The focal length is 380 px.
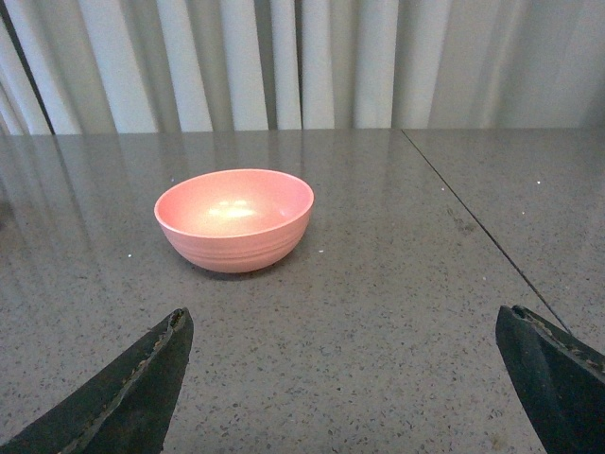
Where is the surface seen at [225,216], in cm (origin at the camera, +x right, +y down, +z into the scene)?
(-7.8, -1.6, 38.0)

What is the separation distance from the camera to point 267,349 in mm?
245

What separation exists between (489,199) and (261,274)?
29.3 cm

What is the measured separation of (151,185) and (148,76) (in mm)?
303

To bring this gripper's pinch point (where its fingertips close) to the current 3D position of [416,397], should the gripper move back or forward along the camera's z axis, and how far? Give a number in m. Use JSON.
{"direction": "forward", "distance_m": 0.112}

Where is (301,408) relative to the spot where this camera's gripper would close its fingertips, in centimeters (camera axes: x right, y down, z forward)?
(-0.9, 7.6, 10.8)

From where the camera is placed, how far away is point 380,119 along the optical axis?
28.04 inches

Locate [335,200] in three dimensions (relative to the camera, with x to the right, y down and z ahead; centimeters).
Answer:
(3.8, -3.6, 44.3)

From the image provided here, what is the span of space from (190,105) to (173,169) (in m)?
0.206

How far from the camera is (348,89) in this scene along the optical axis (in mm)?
703

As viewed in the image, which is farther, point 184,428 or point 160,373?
point 184,428

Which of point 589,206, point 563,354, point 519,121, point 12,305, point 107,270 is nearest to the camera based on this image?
point 563,354

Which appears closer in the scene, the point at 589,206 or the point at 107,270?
the point at 107,270

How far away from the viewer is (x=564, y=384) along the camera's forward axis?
0.077 m

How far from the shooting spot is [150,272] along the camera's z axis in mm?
321

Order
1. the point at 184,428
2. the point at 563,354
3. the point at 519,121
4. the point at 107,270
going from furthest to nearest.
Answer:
the point at 519,121
the point at 107,270
the point at 184,428
the point at 563,354

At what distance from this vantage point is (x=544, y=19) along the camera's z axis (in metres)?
0.646

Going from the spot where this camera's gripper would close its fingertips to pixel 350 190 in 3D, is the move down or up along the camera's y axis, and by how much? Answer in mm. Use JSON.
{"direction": "up", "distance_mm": 73}

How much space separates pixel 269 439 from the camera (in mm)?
193

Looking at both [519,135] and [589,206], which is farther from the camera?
[519,135]

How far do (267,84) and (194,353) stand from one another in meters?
0.563

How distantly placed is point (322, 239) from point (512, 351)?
0.276 meters

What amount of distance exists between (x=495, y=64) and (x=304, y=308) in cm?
65.0

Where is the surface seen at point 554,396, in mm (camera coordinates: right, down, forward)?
(54, 36, 80)

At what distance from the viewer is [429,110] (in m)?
0.717

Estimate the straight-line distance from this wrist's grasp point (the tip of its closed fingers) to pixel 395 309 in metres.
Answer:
0.190

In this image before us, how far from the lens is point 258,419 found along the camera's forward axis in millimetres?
203
